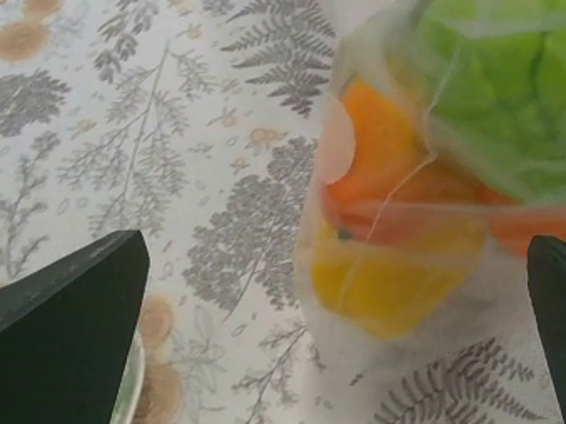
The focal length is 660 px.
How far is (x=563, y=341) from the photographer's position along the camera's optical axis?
12.5 centimetres

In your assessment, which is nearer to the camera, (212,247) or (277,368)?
(277,368)

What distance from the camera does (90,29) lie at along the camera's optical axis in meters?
0.495

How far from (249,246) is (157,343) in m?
0.075

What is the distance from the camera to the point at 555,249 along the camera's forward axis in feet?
0.430

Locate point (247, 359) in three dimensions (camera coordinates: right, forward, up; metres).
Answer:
(-0.018, 0.361, -0.079)

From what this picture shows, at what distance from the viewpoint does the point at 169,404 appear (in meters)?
0.351

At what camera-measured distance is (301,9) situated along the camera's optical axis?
0.499 metres

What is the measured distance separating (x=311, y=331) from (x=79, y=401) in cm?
25.2

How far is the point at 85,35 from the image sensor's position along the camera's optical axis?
49.1 cm

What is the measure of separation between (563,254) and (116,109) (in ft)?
1.235

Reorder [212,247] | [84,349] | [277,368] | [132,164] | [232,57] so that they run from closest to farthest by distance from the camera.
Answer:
[84,349] < [277,368] < [212,247] < [132,164] < [232,57]

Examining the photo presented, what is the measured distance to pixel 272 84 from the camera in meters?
0.461

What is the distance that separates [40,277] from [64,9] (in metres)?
0.443

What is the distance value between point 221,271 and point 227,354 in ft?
0.164

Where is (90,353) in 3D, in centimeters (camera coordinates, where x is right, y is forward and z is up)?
(-3.5, 12.6, -2.6)

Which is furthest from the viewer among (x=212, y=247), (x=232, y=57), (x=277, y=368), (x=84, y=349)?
(x=232, y=57)

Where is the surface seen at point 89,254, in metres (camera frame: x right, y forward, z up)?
(-0.037, 0.130, -0.008)

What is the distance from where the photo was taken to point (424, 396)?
0.346m

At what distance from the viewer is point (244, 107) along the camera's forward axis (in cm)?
45.1

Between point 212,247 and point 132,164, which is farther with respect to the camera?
point 132,164

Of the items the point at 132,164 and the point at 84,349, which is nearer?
the point at 84,349
